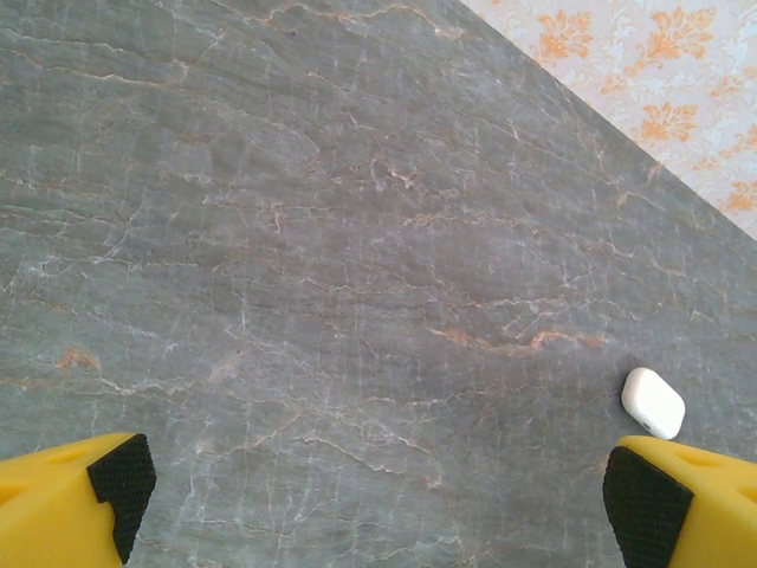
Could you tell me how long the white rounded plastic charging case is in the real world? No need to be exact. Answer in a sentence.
In real life, the white rounded plastic charging case is about 6 centimeters long.

